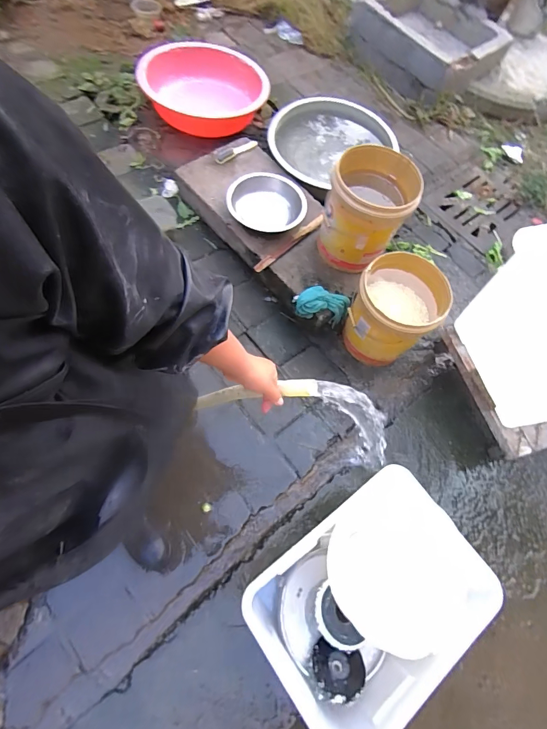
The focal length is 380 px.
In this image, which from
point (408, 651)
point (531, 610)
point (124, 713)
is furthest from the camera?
point (531, 610)

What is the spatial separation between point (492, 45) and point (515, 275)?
178.8 centimetres

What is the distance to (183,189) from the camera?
4.930ft

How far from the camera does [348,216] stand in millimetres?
1136

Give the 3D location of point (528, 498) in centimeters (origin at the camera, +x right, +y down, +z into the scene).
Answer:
(82.6, 43.0, 122.0)

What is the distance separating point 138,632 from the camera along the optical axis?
41.53 inches

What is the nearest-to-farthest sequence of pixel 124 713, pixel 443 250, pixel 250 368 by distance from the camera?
pixel 250 368, pixel 124 713, pixel 443 250

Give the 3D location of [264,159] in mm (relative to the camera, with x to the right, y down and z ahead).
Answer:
(-33, -843, 1514)

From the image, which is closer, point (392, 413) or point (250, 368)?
point (250, 368)

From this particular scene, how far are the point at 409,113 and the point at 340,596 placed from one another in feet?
7.126

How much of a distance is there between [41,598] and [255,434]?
0.726 meters

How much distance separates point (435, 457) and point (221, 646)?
84.2 cm

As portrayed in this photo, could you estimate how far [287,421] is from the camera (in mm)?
1280

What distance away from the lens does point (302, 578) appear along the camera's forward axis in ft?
3.519

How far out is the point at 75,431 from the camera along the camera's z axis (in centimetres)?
33.0

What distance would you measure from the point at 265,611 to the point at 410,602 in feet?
1.254

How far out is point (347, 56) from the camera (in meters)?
1.955

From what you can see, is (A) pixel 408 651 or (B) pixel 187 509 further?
(B) pixel 187 509

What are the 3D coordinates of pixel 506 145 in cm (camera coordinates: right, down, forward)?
(123.0, -115.8, 191.3)

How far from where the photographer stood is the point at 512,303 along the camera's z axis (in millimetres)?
1115

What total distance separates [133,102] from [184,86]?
0.246 metres

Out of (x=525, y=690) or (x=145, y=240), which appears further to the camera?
(x=525, y=690)

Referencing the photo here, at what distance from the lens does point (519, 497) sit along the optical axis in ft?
3.994
